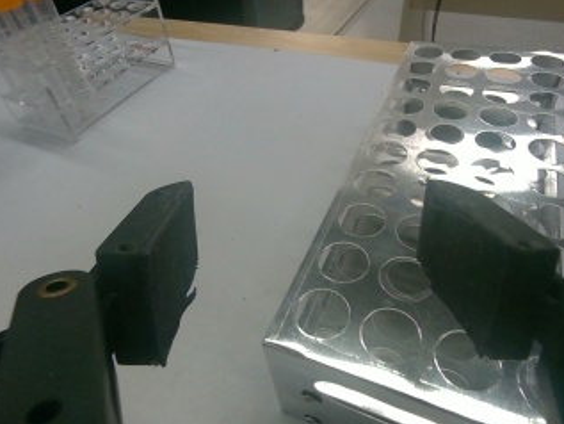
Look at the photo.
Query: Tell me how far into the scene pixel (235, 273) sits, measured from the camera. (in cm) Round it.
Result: 24 centimetres from the camera.
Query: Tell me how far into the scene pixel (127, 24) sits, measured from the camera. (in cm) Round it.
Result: 37 centimetres from the camera.
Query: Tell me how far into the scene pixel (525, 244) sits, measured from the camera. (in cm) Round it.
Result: 7 centimetres from the camera.
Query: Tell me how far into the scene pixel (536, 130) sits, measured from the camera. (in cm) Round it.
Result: 19 centimetres from the camera.
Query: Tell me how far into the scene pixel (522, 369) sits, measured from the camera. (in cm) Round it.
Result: 11 centimetres from the camera.
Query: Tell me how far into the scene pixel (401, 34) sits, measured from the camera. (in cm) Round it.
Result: 149 centimetres from the camera.
